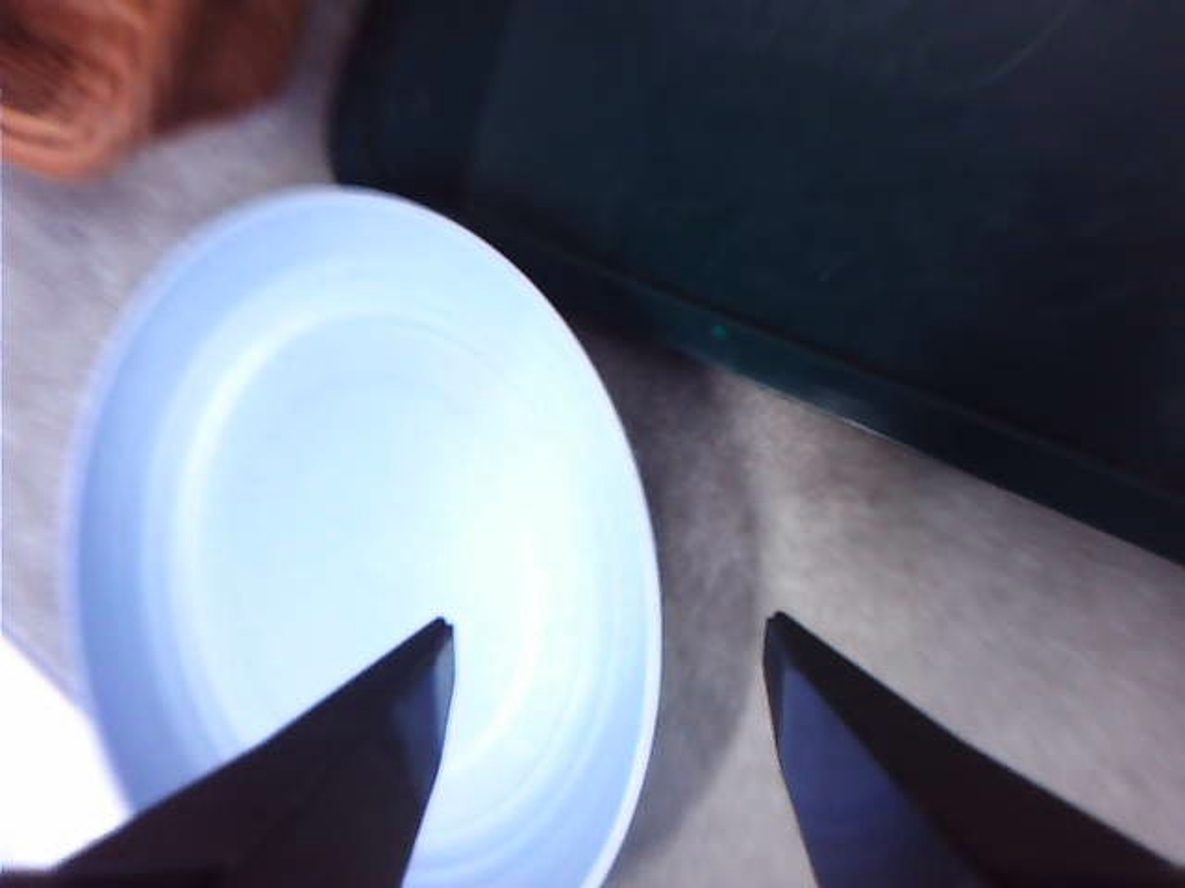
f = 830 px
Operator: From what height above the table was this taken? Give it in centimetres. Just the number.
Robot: 17.2
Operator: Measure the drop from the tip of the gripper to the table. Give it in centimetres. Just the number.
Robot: 6.4
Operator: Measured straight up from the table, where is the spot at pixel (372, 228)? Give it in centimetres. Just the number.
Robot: 1.8
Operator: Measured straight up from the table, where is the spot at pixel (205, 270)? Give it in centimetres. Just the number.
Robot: 2.1
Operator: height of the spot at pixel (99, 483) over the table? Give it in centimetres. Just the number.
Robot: 2.4
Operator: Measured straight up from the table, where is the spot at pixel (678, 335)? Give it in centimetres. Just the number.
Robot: 0.0
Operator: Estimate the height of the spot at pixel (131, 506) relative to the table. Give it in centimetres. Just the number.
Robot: 1.6
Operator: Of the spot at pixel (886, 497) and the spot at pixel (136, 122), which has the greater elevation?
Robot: spot at pixel (136, 122)
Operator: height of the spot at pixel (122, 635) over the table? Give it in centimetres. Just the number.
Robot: 1.8
